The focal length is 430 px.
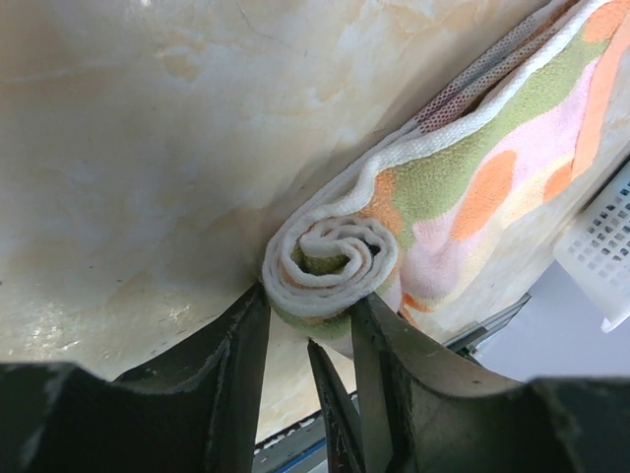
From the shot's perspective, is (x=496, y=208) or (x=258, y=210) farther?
(x=496, y=208)

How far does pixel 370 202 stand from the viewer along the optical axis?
0.452 ft

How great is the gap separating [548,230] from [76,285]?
1.545 feet

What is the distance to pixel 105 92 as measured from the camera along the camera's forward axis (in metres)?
0.074

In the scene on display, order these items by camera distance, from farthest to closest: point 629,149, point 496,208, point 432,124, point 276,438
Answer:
point 629,149 → point 276,438 → point 496,208 → point 432,124

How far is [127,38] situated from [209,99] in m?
0.021

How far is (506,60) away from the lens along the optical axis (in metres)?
0.142

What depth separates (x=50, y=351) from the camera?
0.341ft

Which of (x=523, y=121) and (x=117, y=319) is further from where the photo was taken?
(x=523, y=121)

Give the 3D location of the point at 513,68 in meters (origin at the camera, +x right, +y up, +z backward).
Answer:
(0.067, 0.057, -0.144)

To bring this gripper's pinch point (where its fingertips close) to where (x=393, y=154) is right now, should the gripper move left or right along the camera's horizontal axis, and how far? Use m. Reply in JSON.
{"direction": "right", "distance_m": 0.027}

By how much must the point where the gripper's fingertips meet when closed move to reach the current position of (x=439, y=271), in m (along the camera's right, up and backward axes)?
(0.062, 0.003, -0.055)

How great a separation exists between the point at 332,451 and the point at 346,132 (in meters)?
0.132

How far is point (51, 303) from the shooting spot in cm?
9.5

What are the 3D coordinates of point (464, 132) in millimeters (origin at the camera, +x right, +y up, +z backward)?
(48, 33, -137)

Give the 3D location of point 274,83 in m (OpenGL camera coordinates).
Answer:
(-0.009, 0.035, -0.096)

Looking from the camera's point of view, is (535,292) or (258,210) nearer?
(258,210)

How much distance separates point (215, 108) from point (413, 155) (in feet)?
0.225

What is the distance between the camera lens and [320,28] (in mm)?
95

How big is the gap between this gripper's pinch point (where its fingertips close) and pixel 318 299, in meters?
0.019

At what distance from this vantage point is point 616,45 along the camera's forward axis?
0.594 feet

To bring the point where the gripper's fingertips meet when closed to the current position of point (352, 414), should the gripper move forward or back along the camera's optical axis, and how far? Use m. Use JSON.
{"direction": "forward", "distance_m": 0.033}

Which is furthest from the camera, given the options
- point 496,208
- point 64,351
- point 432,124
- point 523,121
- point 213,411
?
point 496,208

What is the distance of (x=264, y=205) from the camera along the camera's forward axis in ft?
0.399

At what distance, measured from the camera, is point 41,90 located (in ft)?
0.219

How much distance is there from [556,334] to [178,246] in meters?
0.802

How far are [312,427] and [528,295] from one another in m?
0.586
